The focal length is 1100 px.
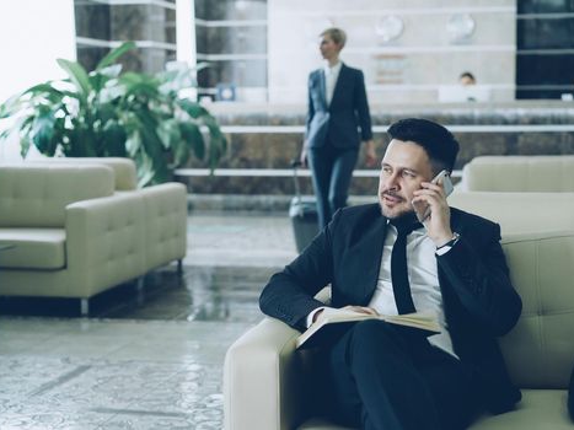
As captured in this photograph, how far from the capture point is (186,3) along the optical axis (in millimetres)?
13346

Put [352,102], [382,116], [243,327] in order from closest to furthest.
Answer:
[243,327] < [352,102] < [382,116]

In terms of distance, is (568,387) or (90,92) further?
(90,92)

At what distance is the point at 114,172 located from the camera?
7.04m

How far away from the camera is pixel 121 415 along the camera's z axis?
4002 mm

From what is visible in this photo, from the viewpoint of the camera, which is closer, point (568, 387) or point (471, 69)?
point (568, 387)

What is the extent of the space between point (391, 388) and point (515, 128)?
8.29 metres

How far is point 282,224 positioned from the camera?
9996 millimetres

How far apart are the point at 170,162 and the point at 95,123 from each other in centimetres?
296

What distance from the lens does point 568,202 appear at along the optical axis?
3.64 m

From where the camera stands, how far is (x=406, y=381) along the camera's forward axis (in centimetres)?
236

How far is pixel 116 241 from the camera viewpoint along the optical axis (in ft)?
20.4

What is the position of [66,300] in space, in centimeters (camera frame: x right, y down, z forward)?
(-128, 50, 641)

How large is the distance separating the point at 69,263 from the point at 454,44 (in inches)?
329

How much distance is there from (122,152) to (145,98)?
2.36 feet

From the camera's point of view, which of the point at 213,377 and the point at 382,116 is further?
the point at 382,116

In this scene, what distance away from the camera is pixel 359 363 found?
2.43 m

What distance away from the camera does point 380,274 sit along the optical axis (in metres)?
2.84

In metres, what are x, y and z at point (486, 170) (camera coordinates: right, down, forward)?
(1.04, -0.23, 5.70)

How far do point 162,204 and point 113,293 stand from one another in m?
0.69

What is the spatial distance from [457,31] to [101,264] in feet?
26.8

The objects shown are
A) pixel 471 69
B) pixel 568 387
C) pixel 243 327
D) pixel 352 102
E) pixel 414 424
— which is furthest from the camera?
pixel 471 69

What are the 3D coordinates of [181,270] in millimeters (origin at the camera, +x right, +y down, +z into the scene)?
(-703, 372, 7332)
